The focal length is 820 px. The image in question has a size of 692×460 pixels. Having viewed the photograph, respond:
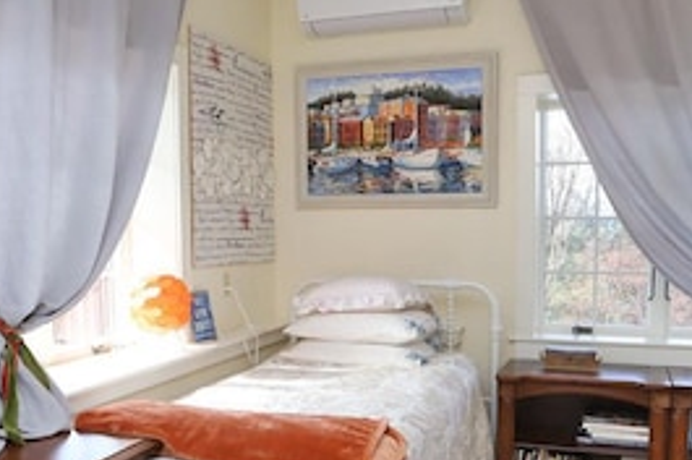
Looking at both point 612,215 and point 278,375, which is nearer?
point 278,375

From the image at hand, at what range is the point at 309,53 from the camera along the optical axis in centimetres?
409

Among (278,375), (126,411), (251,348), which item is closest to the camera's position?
(126,411)

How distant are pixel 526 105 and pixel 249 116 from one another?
4.09 ft

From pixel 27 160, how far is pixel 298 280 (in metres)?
2.05

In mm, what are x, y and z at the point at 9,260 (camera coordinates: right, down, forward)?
(-904, 82, 2141)

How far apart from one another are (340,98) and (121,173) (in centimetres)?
165

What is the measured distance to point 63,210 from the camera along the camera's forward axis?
232 cm

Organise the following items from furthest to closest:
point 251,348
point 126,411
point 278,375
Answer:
1. point 251,348
2. point 278,375
3. point 126,411

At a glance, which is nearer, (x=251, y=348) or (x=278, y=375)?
(x=278, y=375)

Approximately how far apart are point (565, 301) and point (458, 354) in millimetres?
587

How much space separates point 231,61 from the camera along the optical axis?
3680 mm

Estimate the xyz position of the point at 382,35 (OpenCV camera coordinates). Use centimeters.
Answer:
(16, -90, 402)

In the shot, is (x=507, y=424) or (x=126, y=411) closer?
(x=126, y=411)

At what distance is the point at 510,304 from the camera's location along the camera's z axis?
3.86 meters

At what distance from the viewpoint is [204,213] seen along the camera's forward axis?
3423mm

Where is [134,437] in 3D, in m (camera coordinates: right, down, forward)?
(-0.55, 0.54, 2.04)

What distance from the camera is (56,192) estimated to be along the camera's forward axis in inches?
90.7

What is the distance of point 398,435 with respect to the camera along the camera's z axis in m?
2.17

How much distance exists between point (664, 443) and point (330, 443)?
1.84 meters

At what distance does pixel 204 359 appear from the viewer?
127 inches

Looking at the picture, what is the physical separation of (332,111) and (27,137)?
2026 mm

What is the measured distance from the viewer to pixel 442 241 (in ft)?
12.9
